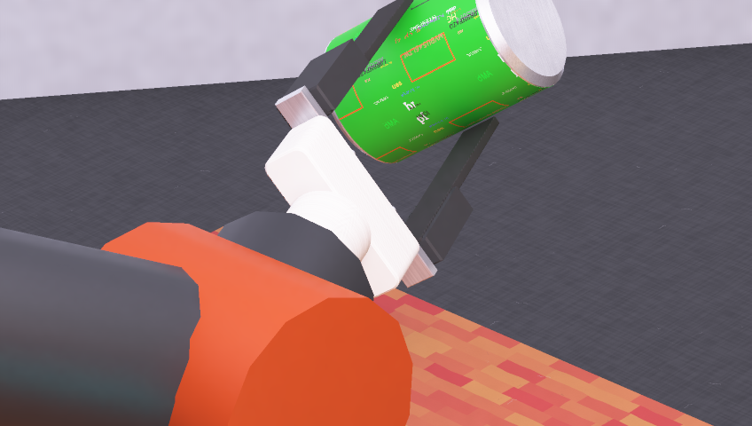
the can at [449, 72] distance from lens ... 1254 millimetres
depth to the surface at [419, 280] ... 1199 millimetres
3D distance between the surface at [328, 128] and the can at [449, 72] ... 112 millimetres
the surface at [152, 236] distance from lens ... 1067 millimetres
the surface at [328, 128] or the surface at [399, 293] farther away ... the surface at [399, 293]
real distance the surface at [565, 250] to the surface at [24, 327] ... 2080 millimetres
the surface at [24, 327]-the surface at [565, 250] closer to camera ... the surface at [24, 327]
